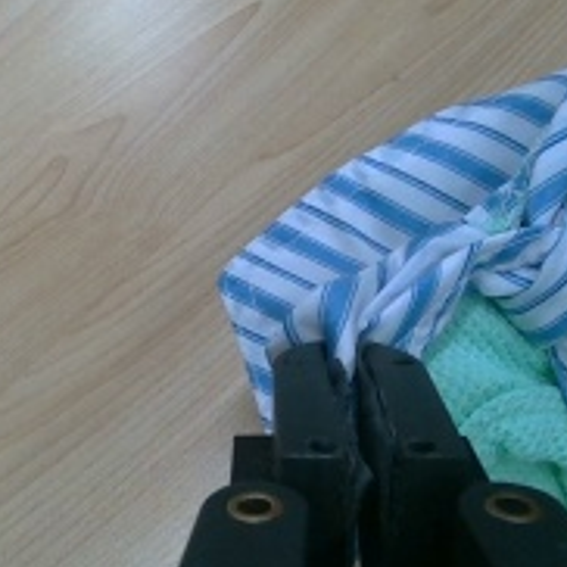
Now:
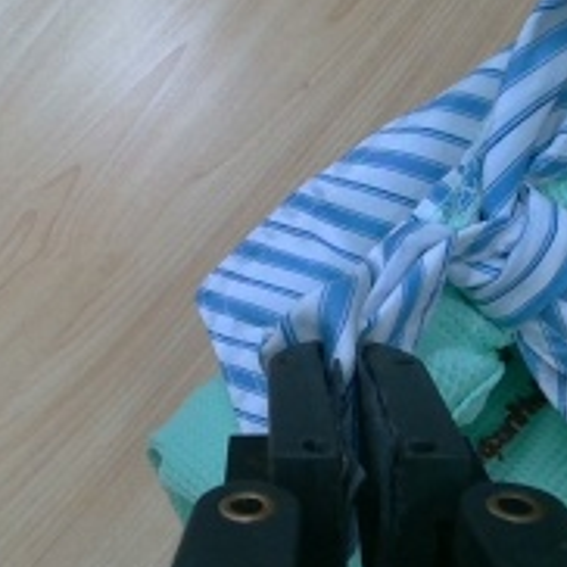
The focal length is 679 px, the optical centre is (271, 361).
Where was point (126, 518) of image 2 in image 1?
[148, 545]
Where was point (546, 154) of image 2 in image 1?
moved
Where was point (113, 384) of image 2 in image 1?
[145, 382]
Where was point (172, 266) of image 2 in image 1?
[227, 254]
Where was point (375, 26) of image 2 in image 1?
[477, 28]
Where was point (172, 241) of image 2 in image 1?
[229, 225]
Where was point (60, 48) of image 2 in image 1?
out of view
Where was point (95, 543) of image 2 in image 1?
out of view
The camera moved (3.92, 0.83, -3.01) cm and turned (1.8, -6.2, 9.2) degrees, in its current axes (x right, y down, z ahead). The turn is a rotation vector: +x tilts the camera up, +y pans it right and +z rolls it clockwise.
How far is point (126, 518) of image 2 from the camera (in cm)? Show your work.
Same point in image 1: (148, 545)
Lens distortion: small
Corrected for the turn = (148, 545) rotated by (-1.8, 6.2, -9.2) degrees = (254, 577)
Disparity in x = 254 − 126 = 128 px
Pixels from centre = 254 − 271 = -17 px
Depth = (focal length × move right − pixels from centre × move ahead) ÷ disparity = (679 × 3.92 − (-17) × (-3.01)) ÷ 128 = (2661.68 − 51.17) ÷ 128 = 2610.51 ÷ 128 = 20.4 cm
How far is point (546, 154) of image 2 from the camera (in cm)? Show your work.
Same point in image 1: it moved, so can't triangulate
Depth ≈ 11.6 cm
